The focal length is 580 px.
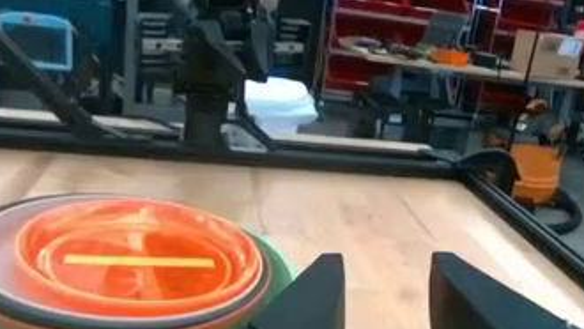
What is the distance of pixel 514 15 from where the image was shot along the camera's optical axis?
462.0cm

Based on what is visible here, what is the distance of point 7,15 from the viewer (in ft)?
8.074

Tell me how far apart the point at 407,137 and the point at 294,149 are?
2.399m

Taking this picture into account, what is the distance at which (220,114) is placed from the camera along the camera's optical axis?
2.420ft

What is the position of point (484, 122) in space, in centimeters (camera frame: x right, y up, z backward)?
(111.4, 24.0, -326.6)

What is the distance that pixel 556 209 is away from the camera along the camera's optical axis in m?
3.303

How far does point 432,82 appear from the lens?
336.3cm

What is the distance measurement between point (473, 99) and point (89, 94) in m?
2.202

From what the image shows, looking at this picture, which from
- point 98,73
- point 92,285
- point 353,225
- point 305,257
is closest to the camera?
point 92,285

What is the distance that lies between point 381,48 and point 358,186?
9.113 ft

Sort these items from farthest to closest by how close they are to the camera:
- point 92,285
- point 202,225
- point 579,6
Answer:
1. point 579,6
2. point 202,225
3. point 92,285

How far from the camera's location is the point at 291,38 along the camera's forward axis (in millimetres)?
627

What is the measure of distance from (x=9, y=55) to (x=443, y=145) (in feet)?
8.963

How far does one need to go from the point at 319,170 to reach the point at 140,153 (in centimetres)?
22.9

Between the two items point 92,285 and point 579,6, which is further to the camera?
point 579,6

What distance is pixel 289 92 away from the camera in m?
2.611

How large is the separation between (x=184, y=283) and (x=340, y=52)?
3.339 m

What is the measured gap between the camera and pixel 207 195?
0.635m

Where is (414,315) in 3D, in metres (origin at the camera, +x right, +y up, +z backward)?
(0.098, -0.121, -0.450)

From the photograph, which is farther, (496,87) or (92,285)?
(496,87)

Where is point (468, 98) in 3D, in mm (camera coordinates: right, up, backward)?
(1098, 412, -3521)

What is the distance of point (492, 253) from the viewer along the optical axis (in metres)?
0.580

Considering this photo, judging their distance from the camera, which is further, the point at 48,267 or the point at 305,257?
the point at 305,257
